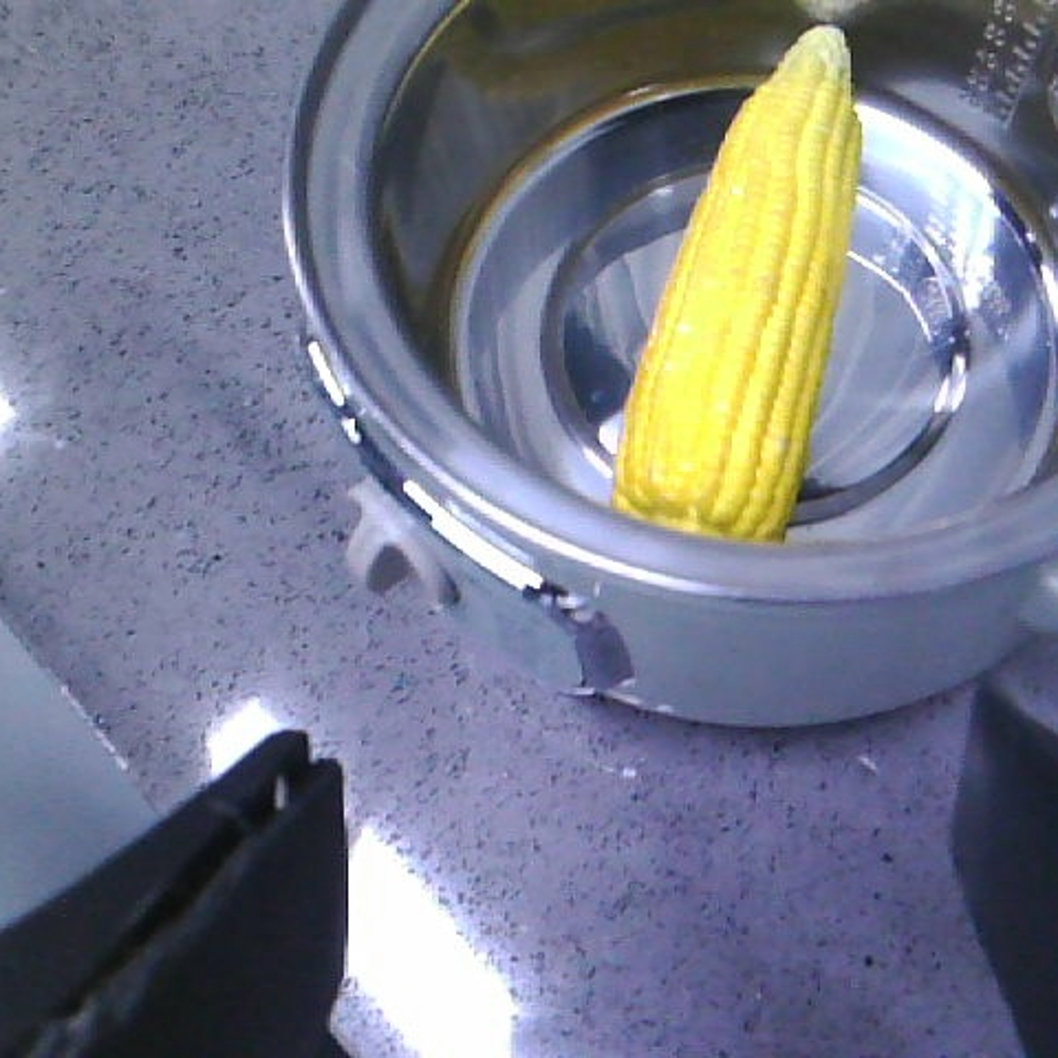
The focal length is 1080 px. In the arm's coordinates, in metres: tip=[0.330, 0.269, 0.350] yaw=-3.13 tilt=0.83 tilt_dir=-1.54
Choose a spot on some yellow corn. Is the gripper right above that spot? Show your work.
Yellow corn: at (752, 298)
Spot straight below the gripper: (669, 964)
Error right in the image ≈ 0.029 m
Error up in the image ≈ 0.159 m
Image right, in the arm's axes = (cos(yaw), sin(yaw)) = (cos(-3.13), sin(-3.13)) = (-1.000, -0.012)
Image up, in the arm's axes = (-sin(yaw), cos(yaw)) = (0.012, -1.000)
Move = error right × image right + error up × image up = 0.029 × (-1.000, -0.012) + 0.159 × (0.012, -1.000) = (-0.027, -0.159) m
Goal = tip + move = (0.330, 0.269) + (-0.027, -0.159) = (0.303, 0.110) m
Length of the move = √((-0.027)² + (-0.159)²) = 0.161 m
Lined up (within 0.02 m)? 0.161 ≥ 0.02, so no
